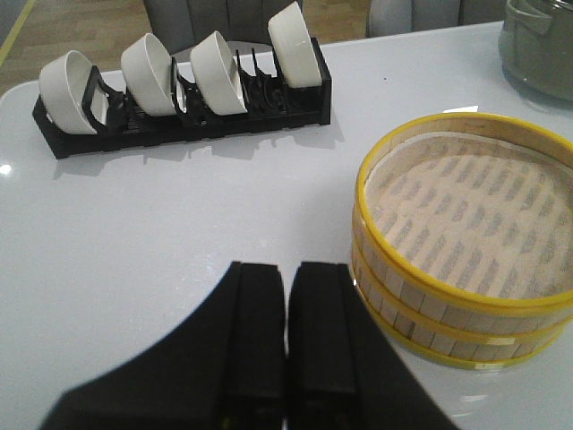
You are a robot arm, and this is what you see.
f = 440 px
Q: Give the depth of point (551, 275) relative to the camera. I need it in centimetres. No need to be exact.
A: Somewhere near 36 centimetres.
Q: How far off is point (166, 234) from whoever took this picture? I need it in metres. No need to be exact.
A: I'd estimate 0.54 metres.
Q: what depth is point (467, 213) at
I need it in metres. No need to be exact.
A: 0.41 metres.
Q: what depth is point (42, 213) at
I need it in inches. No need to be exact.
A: It's about 22 inches away.
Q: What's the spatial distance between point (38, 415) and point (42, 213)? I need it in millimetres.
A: 258 millimetres or so.
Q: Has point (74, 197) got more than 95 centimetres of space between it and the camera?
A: No
